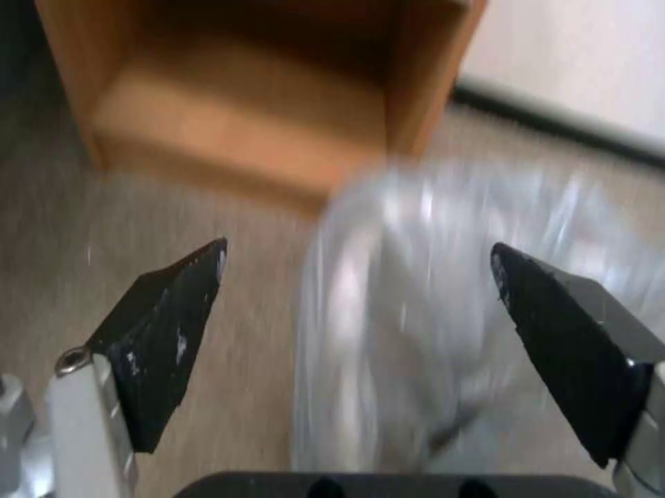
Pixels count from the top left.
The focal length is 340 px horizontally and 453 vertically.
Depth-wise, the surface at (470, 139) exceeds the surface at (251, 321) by 27.0 centimetres.
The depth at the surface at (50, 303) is 35.0 centimetres.
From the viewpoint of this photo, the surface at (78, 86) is 35.9 centimetres away.
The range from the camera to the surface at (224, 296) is 39.9 centimetres.
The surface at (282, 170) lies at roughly 41.9 centimetres from the camera.
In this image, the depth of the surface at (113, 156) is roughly 41.8 centimetres.
